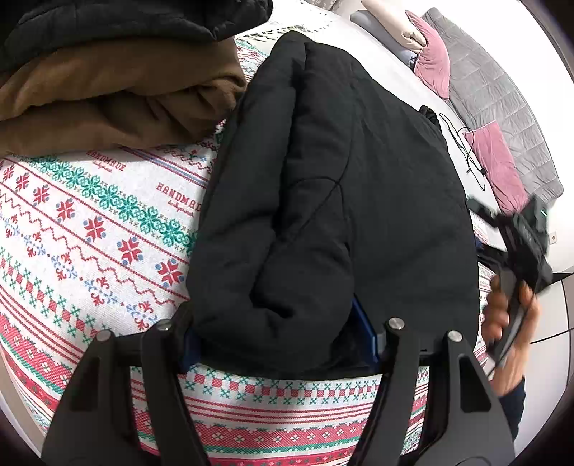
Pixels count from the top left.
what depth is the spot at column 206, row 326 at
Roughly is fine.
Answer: 7 centimetres
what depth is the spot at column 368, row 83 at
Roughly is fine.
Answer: 16 centimetres
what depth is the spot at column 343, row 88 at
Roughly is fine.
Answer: 13 centimetres
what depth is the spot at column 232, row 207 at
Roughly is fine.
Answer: 10 centimetres
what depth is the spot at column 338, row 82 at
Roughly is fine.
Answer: 13 centimetres
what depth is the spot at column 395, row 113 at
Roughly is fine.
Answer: 17 centimetres
